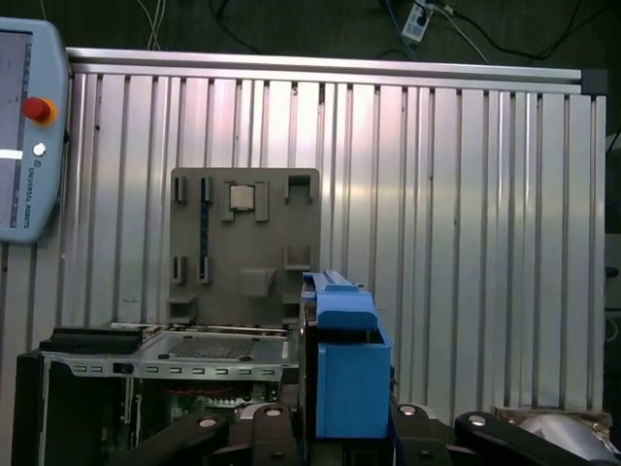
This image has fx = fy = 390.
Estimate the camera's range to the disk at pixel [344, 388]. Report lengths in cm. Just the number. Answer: 11.0
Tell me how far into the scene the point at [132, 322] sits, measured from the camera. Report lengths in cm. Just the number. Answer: 53.7
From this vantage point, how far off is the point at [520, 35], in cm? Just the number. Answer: 141.7
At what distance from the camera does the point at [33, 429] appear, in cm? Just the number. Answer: 35.9
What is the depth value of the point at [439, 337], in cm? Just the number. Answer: 54.5
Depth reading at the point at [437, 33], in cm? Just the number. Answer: 140.2
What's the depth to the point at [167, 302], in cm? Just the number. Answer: 49.6
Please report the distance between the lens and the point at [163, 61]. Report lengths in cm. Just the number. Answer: 54.9
